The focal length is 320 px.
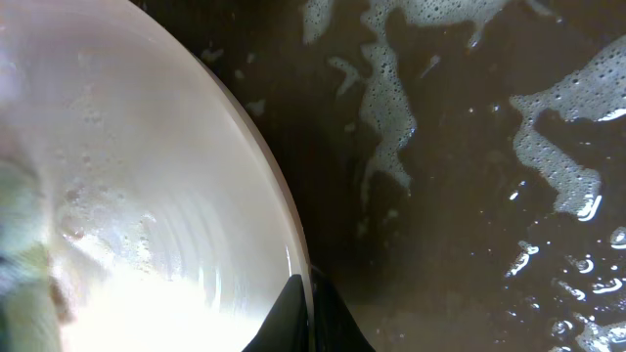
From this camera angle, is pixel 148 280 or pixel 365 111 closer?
pixel 365 111

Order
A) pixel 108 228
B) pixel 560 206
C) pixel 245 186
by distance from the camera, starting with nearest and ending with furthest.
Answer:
pixel 560 206
pixel 245 186
pixel 108 228

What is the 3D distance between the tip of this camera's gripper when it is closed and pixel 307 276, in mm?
7

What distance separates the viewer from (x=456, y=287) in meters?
0.085

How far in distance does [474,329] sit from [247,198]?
75 mm

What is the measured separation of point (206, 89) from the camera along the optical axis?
0.311 feet

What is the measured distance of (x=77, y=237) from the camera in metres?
0.132

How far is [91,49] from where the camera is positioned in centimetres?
10.5

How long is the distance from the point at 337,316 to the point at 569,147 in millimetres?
62

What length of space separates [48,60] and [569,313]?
17.8 cm

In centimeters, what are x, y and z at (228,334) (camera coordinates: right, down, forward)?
(-3.0, 5.9, 11.7)

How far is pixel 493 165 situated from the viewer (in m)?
0.074

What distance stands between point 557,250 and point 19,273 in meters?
0.209

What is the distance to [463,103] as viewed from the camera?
0.073 metres

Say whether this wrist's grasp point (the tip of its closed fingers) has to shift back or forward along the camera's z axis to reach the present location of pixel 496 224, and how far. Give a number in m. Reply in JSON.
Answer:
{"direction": "back", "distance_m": 0.017}

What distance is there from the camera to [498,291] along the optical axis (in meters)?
0.081

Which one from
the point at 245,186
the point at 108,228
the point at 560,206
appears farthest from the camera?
the point at 108,228

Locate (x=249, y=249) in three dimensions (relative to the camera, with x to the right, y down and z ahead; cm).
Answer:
(-2.0, 2.5, 10.5)

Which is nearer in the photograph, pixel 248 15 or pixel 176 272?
pixel 248 15

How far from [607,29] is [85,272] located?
0.186 meters

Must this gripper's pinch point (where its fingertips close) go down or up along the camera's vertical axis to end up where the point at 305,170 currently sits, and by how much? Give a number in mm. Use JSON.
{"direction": "up", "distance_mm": 36}

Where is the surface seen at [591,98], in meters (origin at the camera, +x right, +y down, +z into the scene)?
(0.058, -0.016, 0.065)

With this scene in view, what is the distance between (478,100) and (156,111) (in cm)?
9.4

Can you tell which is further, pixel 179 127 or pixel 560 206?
pixel 179 127

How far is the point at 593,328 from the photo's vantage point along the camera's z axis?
0.250ft

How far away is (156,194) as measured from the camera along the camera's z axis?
112 millimetres

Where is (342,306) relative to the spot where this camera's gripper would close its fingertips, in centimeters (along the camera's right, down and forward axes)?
(0.8, -0.5, -2.3)
